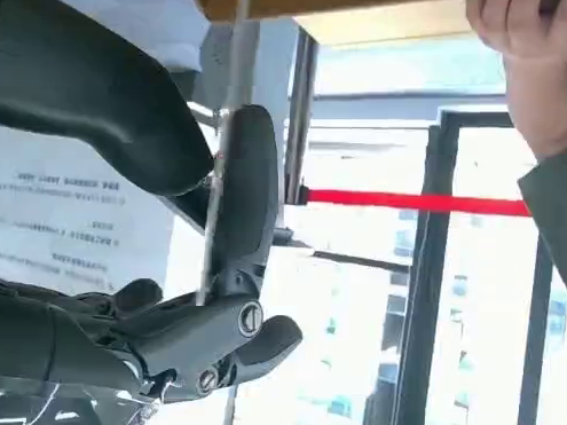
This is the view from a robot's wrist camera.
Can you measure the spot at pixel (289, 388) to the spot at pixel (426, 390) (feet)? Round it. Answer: 3
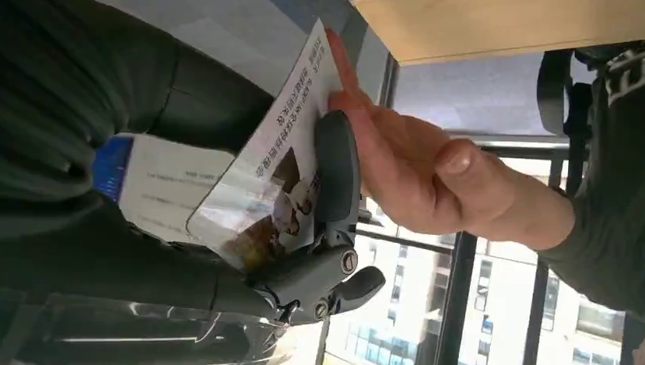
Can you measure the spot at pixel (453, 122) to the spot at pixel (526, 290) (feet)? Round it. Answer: 5
